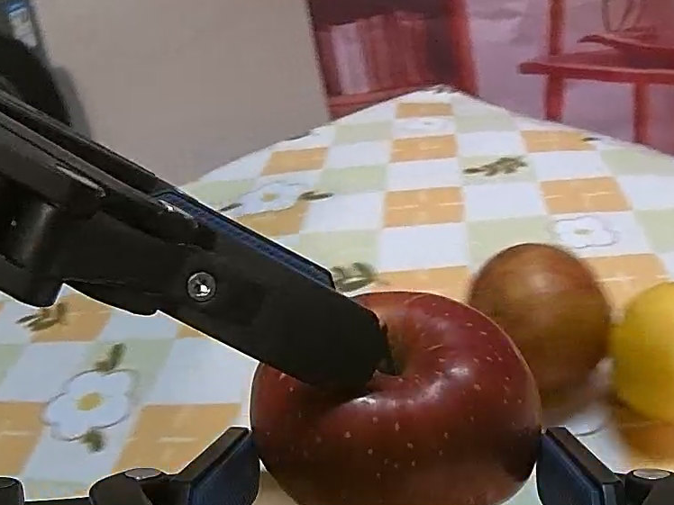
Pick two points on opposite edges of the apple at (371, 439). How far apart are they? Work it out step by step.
True size ≈ 5.7 cm
Edges: (290, 497), (512, 341)
Apparent size = √((512 - 290)² + (497 - 341)²) = 271 px
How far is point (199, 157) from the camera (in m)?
1.33
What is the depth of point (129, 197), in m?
0.10
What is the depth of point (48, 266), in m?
0.09
